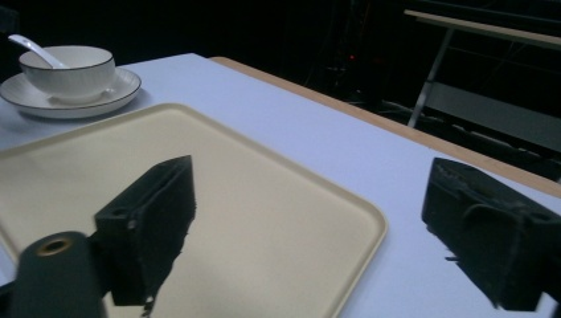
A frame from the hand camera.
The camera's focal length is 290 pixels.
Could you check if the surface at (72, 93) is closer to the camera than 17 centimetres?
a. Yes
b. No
b

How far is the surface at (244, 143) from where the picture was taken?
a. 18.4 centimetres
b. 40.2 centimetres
b

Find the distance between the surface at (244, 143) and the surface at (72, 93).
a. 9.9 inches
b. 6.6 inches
a

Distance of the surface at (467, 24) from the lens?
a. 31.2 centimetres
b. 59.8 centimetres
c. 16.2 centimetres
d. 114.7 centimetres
d

